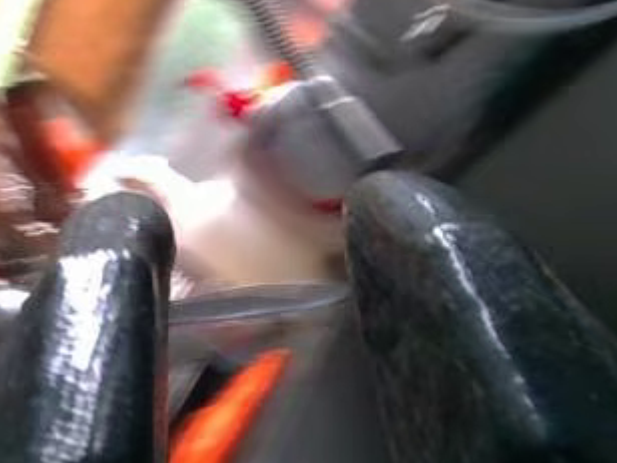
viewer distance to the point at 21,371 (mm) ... 59
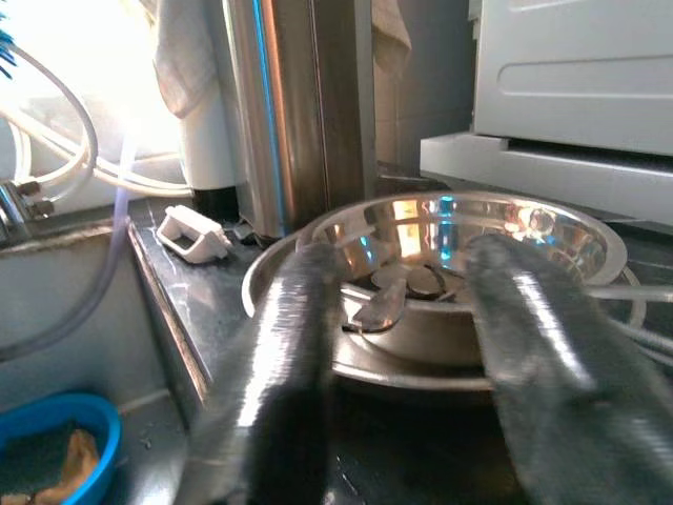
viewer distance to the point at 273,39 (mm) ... 268
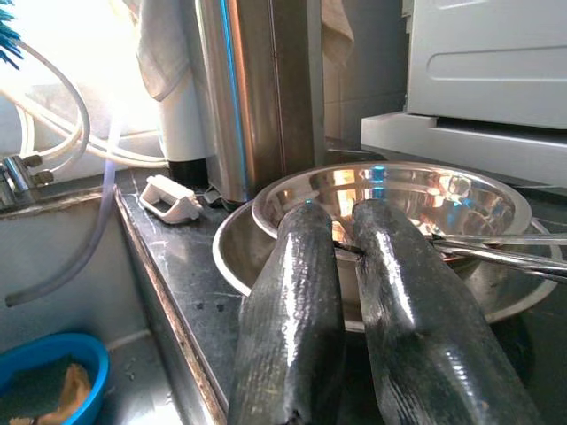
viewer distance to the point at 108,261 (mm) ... 442
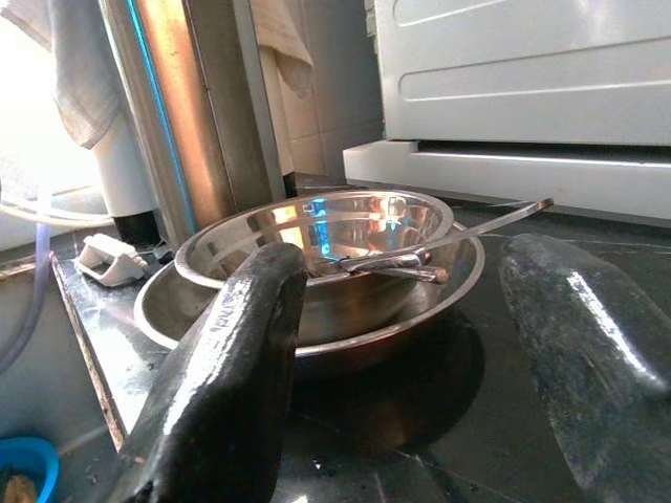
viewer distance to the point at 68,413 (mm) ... 456
